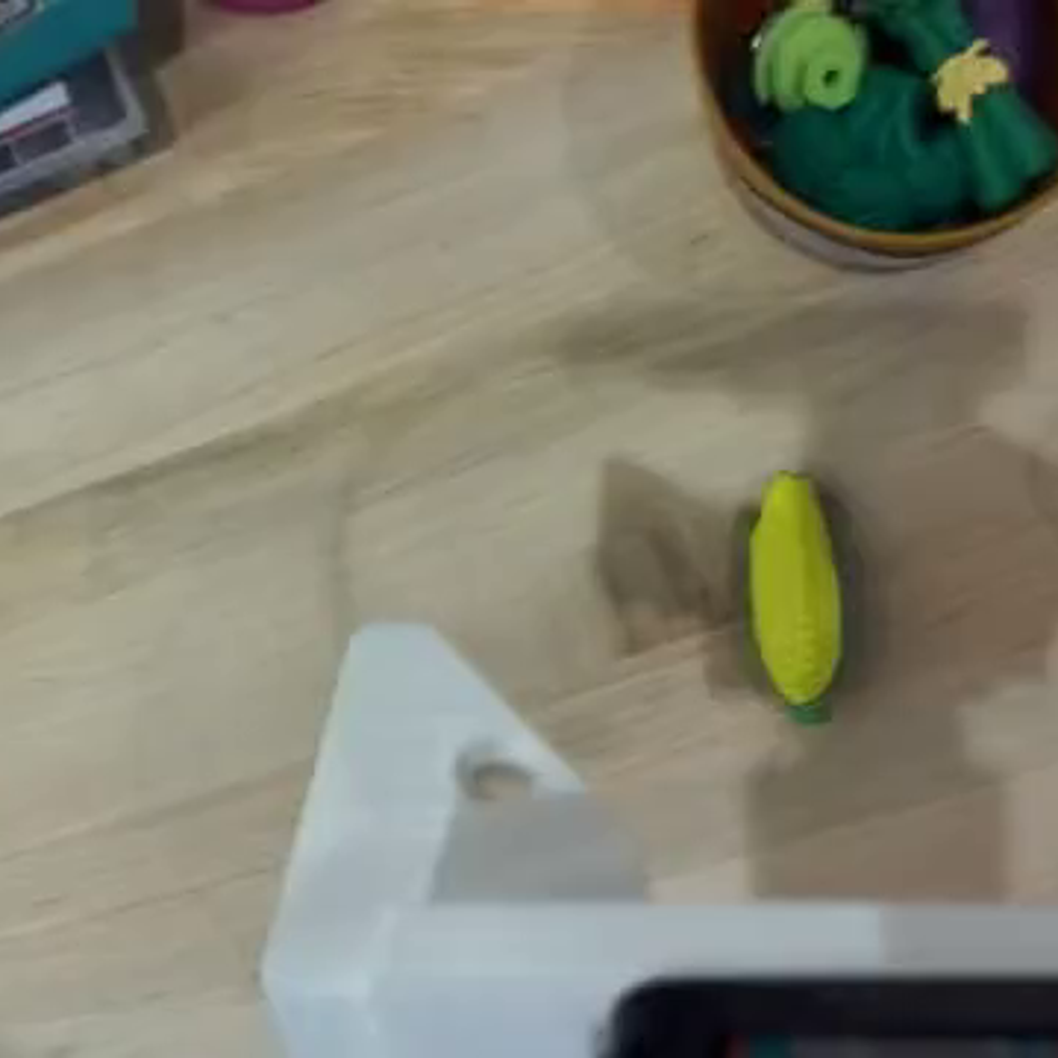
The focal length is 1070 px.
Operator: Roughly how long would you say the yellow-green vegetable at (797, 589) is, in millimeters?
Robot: 96 mm
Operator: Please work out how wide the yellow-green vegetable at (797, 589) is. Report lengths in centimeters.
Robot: 3.3 cm
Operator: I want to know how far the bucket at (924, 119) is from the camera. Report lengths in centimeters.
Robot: 37.1 cm
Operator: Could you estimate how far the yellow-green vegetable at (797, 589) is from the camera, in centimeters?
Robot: 40.2 cm
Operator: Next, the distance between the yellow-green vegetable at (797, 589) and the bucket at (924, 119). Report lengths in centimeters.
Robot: 17.2 cm
